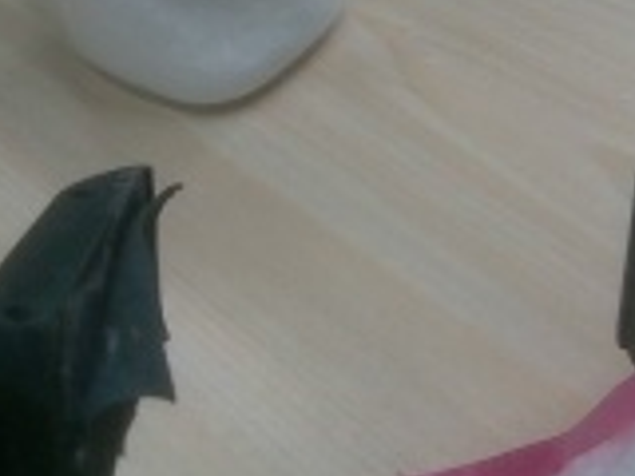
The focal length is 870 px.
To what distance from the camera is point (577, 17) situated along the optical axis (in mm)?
260

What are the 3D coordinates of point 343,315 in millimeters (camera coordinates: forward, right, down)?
(197, 6, 17)

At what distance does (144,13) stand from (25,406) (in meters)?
0.17

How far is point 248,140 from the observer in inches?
9.21

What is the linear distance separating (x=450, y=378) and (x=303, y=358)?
0.104 feet

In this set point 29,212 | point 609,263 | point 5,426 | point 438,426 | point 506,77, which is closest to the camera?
point 5,426

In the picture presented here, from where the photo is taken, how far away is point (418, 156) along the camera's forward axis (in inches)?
8.93

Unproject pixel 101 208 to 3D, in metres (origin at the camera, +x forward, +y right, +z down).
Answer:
(0.086, -0.022, -0.003)

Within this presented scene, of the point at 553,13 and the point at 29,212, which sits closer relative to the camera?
the point at 29,212

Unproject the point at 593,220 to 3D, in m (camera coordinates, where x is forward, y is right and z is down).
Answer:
(0.210, 0.067, -0.005)

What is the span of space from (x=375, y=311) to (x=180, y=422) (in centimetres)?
4.9

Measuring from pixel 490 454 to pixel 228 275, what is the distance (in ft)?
0.23

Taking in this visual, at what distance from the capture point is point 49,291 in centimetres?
7.1

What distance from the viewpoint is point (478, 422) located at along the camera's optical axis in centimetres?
17.9

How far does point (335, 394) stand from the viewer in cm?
18.5

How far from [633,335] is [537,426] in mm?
77

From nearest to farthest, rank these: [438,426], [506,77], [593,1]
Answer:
[438,426], [506,77], [593,1]

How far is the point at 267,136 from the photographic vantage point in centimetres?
23.4

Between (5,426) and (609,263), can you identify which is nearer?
(5,426)

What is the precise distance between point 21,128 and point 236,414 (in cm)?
11.2

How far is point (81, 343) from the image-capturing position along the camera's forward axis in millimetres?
71

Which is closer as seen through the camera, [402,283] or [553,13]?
[402,283]

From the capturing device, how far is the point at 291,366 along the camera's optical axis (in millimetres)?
189
